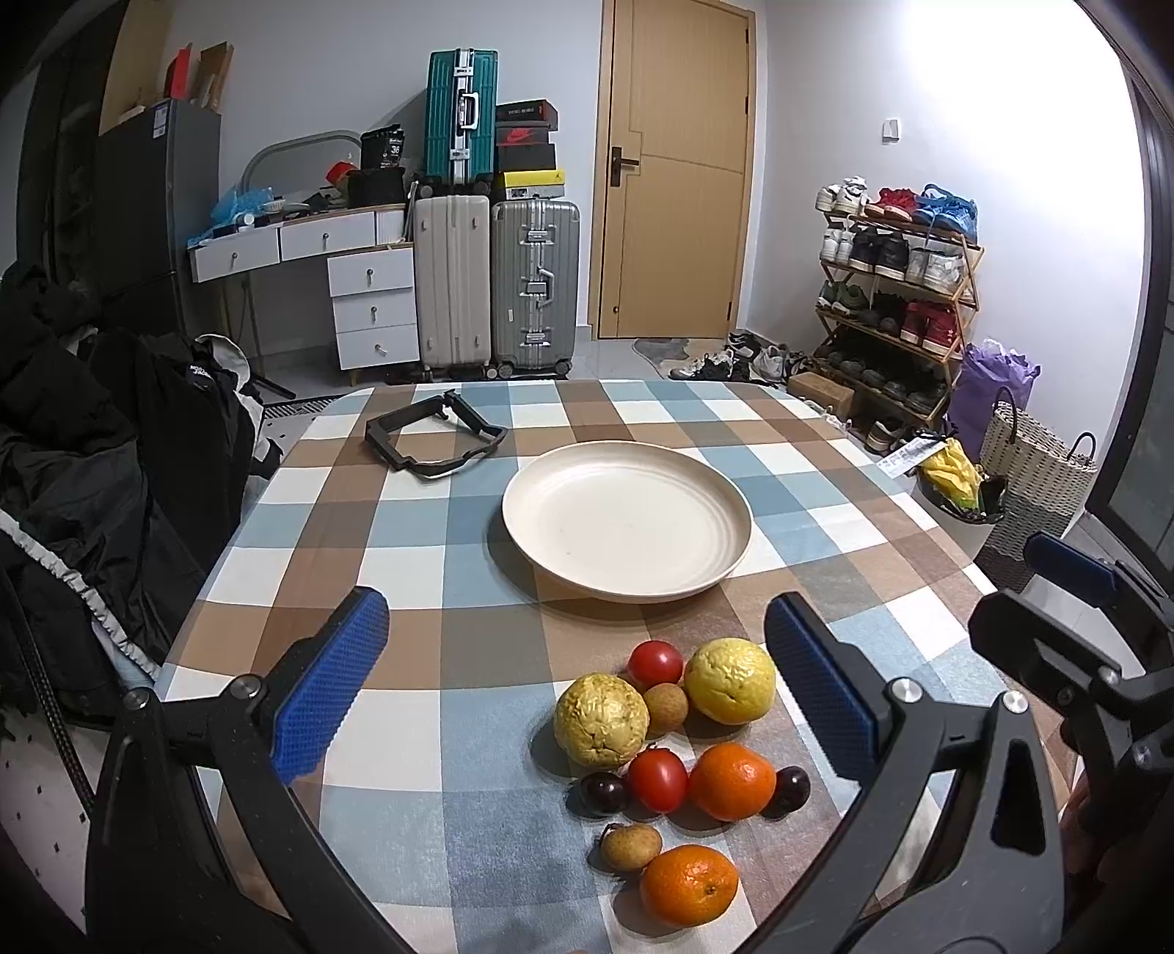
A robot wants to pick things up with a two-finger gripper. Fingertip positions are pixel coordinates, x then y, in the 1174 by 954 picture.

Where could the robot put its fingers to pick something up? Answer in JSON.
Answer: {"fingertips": [[522, 600], [575, 545]]}

